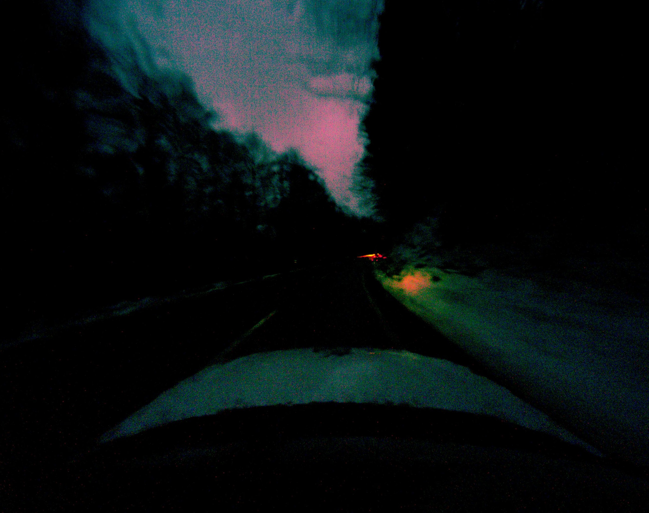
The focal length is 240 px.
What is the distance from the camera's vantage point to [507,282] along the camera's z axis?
7018 mm

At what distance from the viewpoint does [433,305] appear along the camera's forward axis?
22.2ft

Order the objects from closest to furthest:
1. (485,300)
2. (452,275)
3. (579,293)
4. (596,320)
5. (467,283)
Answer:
1. (596,320)
2. (579,293)
3. (485,300)
4. (467,283)
5. (452,275)

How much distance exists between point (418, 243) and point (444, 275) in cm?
267

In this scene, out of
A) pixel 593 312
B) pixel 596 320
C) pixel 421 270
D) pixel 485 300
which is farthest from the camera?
pixel 421 270

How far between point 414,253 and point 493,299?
5.50m

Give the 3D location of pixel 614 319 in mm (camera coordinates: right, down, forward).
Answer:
(4415, 987, 3757)

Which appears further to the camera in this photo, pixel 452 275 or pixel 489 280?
pixel 452 275

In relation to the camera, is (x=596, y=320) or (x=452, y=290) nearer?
(x=596, y=320)

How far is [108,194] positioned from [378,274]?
1553 cm

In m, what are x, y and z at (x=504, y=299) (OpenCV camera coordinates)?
(4.26, 1.05, 5.89)

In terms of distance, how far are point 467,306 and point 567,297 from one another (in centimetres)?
185

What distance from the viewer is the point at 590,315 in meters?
4.07

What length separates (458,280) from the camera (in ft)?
29.5

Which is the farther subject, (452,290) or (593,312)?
(452,290)

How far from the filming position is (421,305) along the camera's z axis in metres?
6.77

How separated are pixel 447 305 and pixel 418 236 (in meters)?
6.64

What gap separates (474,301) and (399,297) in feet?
7.21

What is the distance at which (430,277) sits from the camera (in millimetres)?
9847

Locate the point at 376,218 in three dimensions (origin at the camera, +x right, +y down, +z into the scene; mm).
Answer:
(6311, -4715, 32065)

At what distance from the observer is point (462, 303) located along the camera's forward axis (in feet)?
21.2

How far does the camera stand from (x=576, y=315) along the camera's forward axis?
13.6 feet

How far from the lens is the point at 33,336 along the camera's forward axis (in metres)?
5.00
